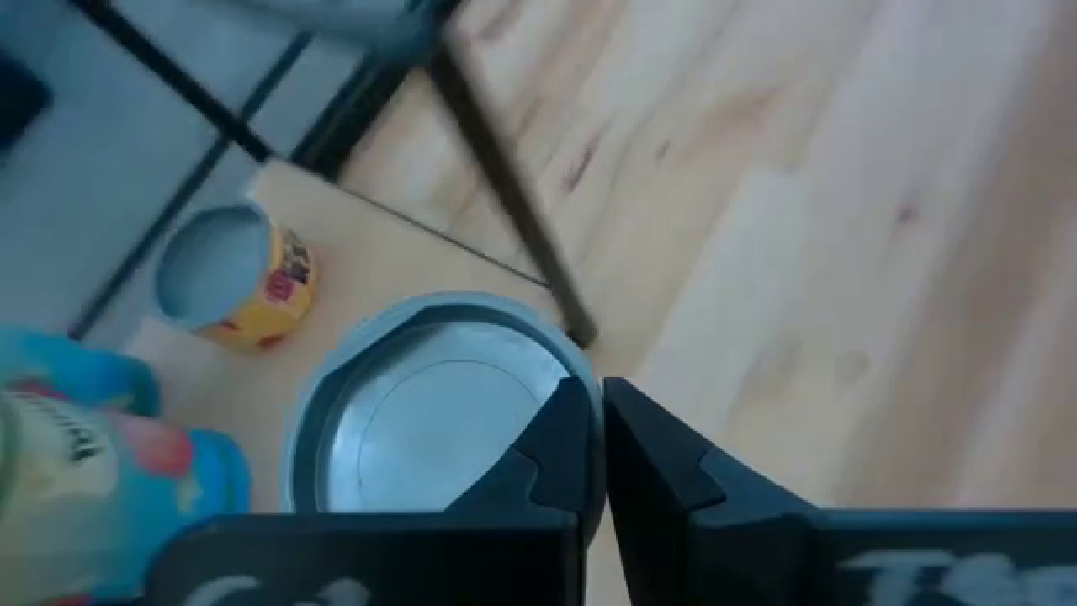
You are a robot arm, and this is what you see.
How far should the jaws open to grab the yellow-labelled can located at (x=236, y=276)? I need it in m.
0.072
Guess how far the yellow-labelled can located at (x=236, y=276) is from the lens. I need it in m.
0.244
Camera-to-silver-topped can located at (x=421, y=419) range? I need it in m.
0.115
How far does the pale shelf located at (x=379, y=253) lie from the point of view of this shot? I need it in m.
0.264
